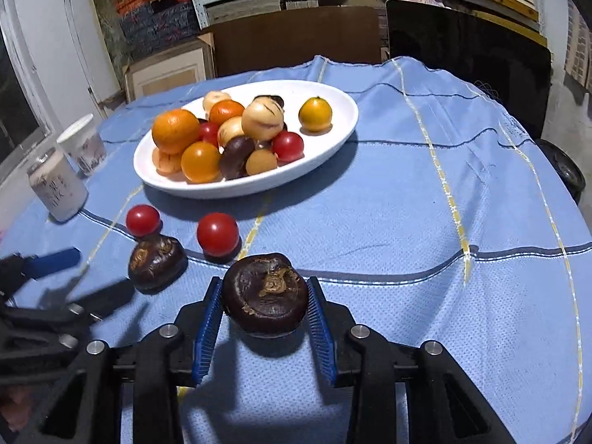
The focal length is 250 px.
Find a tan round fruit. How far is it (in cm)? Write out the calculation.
Pixel: (260, 161)
Edges: (245, 165), (275, 156)
Size in pixels = sqrt((275 - 245)^2 + (165 - 156)^2) = 31 px
Actual size: about 2.6 cm
Distance = focal length * actual size / size in pixels = 250 * 2.6 / 31 = 21.0 cm
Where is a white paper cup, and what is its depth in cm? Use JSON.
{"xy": [80, 141], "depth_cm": 28.8}
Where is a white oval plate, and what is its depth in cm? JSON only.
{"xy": [276, 176], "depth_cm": 18.0}
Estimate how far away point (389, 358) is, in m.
0.060
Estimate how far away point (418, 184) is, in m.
0.191
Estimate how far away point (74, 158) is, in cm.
29.9
